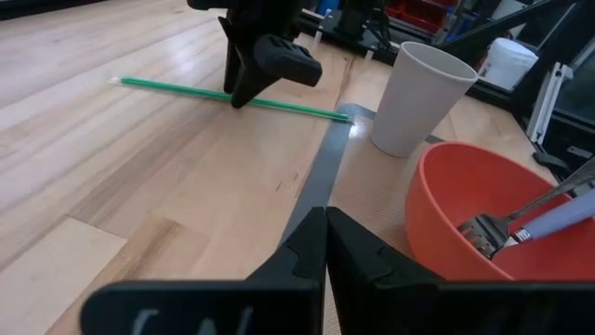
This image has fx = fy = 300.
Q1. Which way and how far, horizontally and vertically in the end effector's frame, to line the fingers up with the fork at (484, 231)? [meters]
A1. 0.137 meters right, 0.071 meters down

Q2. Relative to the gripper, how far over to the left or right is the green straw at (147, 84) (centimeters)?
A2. 17.7 centimeters left

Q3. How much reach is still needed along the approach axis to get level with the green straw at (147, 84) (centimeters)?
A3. 24.1 centimeters

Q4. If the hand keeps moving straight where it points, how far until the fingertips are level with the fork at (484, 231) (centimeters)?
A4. 11.2 centimeters

